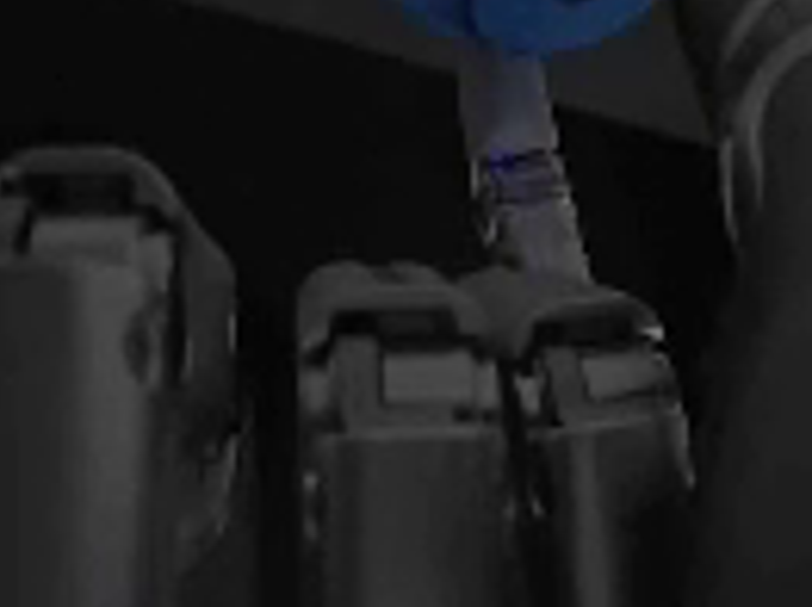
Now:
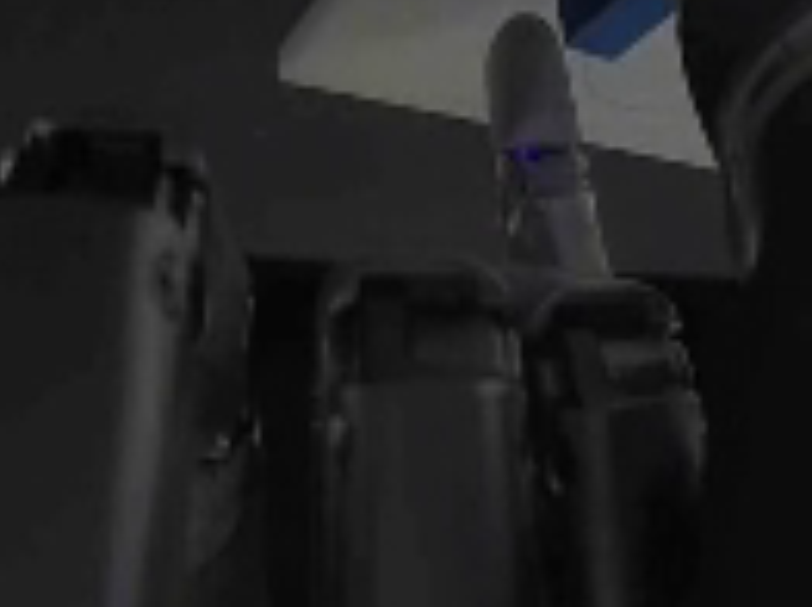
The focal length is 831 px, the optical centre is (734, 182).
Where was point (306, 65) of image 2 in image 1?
out of view
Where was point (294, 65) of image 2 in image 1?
out of view
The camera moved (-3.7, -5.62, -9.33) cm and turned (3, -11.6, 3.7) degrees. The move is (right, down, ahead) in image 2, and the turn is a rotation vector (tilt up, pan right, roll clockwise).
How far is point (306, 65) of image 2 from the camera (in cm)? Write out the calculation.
In image 1: out of view, so can't triangulate
Depth by eye: about 16.8 cm
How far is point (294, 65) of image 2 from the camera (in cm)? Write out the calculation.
In image 1: out of view, so can't triangulate
Depth by eye: about 16.5 cm
